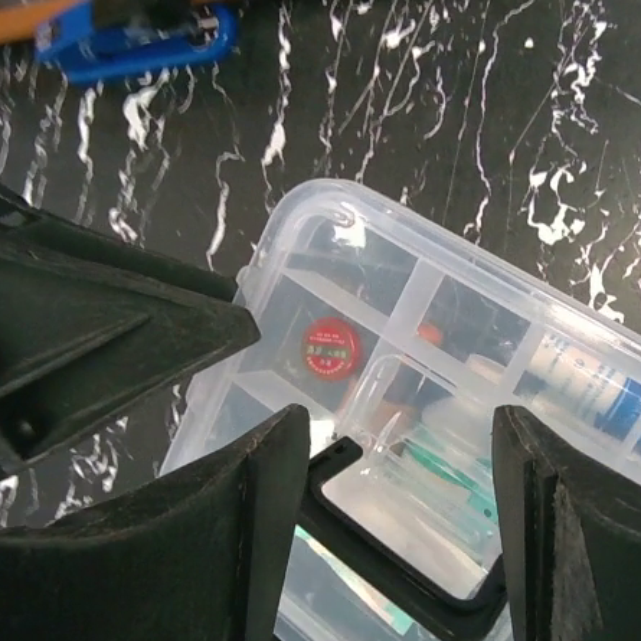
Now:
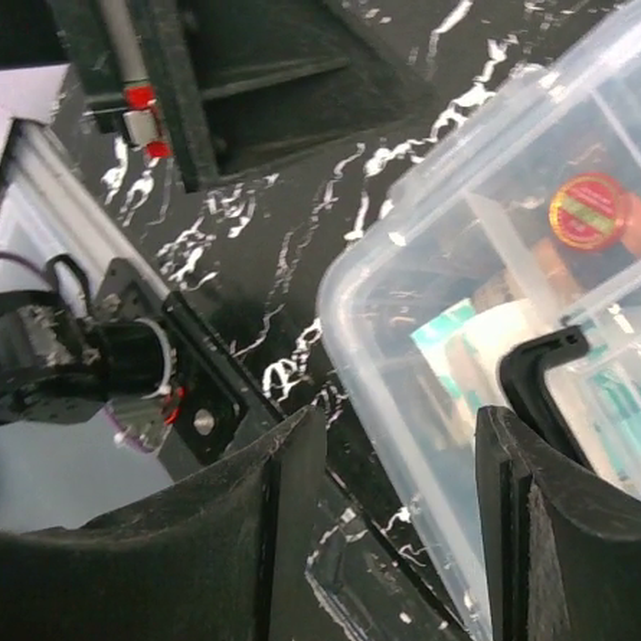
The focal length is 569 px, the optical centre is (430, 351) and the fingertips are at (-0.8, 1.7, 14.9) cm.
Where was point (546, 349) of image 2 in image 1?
[318, 466]
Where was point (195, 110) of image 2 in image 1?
out of view
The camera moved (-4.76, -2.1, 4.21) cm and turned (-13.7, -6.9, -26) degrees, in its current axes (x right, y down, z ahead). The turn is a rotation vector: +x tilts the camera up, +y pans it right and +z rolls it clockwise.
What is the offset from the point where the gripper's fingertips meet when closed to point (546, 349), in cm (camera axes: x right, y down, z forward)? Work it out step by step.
Same point in image 1: (318, 466)
Lens distortion: small
Without the rotation = (318, 466) rotated by (13.7, 6.9, 26) degrees = (379, 288)
Disparity in x = 379 - 546 = -167 px
Pixels from centre = 379 - 430 = -51 px
Depth = (focal length · move right - pixels from centre · move ahead) / disparity = (569 · (-4.76) - (-51) · 4.21) / (-167) = (-2708.44 - (-214.71)) / (-167) = -2493.73 / (-167) = 14.9 cm
Right of the camera = (x - centre x) · depth / focal length = (546 - 430) · 14.9 / 569 = 3.0 cm
Down from the camera = (y - centre y) · depth / focal length = (349 - 351) · 14.9 / 569 = -0.1 cm
Offset = (right, down, depth) - fingertips = (3.0, -0.1, 14.9) - (-0.8, 1.7, 14.9) = (3.8, -1.8, 0.0) cm
Would the fingertips close on that exact spot? maybe
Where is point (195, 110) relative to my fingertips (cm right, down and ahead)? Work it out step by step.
Same point in image 1: out of view, so can't triangulate
Depth ≈ 13.7 cm
Right of the camera = (x - centre x) · depth / focal length = (195 - 430) · 13.7 / 569 = -5.7 cm
Down from the camera = (y - centre y) · depth / focal length = (110 - 351) · 13.7 / 569 = -5.8 cm
Offset = (right, down, depth) - fingertips = (-5.7, -5.8, 13.7) - (-0.8, 1.7, 14.9) = (-4.9, -7.5, -1.2) cm
Would the fingertips close on that exact spot? no
